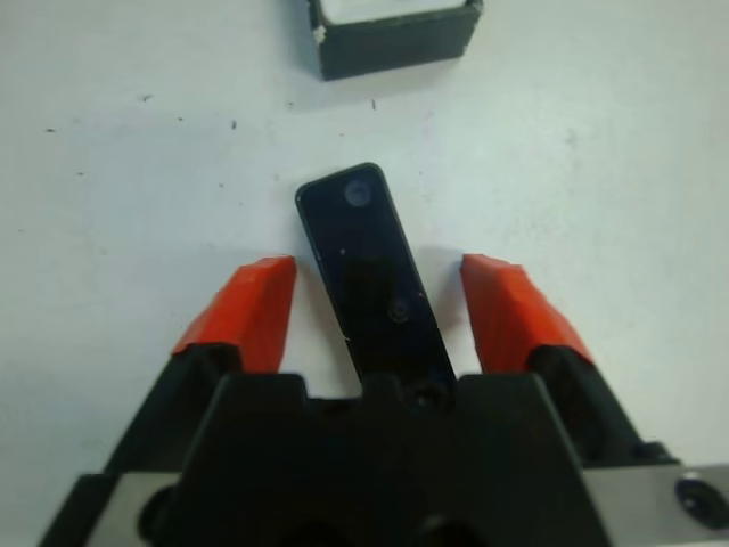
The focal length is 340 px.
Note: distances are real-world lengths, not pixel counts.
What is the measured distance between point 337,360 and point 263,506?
0.251ft

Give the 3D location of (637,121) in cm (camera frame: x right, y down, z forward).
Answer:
(9.2, -6.1, 11.8)

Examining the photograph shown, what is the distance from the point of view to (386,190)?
0.102 meters

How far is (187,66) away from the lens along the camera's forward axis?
0.115 m

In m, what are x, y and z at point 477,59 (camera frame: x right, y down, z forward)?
(0.035, -0.081, 0.116)

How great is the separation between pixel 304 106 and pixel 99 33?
3.03 inches

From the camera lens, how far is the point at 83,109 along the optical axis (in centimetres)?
11.5

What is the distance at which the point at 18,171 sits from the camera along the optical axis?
4.53 inches

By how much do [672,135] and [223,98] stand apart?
157 mm

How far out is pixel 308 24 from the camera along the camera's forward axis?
115mm

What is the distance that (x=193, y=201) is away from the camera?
116mm

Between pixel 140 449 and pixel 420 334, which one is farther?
pixel 420 334

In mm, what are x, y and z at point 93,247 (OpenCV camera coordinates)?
(-97, -16, 116)

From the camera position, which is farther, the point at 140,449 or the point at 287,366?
the point at 287,366

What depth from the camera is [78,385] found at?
117 millimetres

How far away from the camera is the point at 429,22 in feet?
0.319

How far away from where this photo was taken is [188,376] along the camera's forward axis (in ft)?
0.223

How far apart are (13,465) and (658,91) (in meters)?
0.268

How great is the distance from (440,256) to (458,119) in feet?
0.157

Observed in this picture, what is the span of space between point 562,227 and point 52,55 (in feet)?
0.621
